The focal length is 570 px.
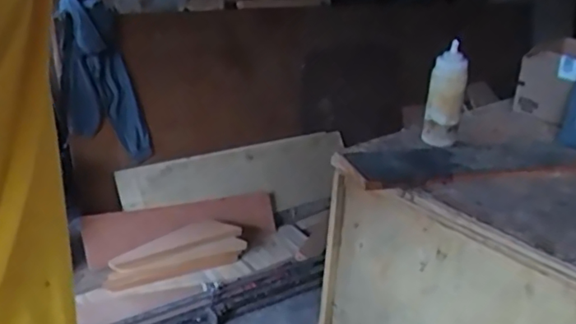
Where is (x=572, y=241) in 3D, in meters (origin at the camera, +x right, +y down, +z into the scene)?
(0.422, 0.118, 0.847)

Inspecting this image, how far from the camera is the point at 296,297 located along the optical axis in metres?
1.807

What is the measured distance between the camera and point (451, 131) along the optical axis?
106.1 cm

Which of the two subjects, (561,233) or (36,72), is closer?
(36,72)

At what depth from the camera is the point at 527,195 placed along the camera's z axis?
97.7cm

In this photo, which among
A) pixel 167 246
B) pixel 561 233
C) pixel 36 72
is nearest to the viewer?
pixel 36 72

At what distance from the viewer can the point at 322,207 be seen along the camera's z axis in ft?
7.142

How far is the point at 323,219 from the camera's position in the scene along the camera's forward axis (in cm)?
212.9

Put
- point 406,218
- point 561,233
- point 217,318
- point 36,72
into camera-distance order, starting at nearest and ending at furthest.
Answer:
1. point 36,72
2. point 561,233
3. point 406,218
4. point 217,318

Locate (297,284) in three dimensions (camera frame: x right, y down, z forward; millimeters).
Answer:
(31, 401, 1873)

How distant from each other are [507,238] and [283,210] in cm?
142.4

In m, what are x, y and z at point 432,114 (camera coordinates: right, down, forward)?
(0.266, -0.087, 1.051)

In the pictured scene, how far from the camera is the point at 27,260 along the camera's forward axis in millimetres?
233

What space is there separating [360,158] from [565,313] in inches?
16.21

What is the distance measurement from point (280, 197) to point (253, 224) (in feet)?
0.881

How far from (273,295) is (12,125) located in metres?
1.673

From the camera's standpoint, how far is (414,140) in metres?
1.096

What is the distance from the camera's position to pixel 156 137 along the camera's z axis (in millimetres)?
1989

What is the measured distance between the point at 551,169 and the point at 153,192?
50.40 inches

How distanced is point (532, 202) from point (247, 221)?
120.0cm

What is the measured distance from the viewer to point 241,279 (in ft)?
6.247

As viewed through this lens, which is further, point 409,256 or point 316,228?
point 316,228

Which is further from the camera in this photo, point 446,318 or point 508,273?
point 446,318
